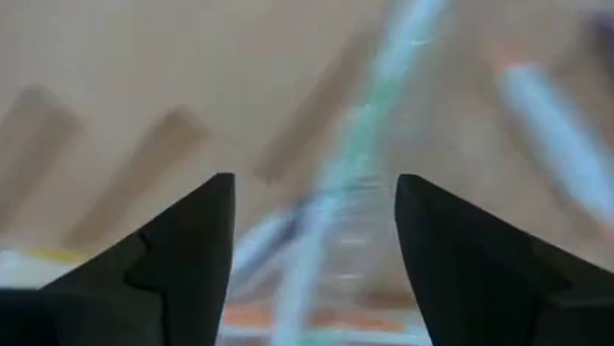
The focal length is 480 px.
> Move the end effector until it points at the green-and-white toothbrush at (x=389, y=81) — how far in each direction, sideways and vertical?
Right: 2.8cm and up: 1.0cm
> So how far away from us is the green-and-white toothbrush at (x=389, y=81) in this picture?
Around 15.5cm
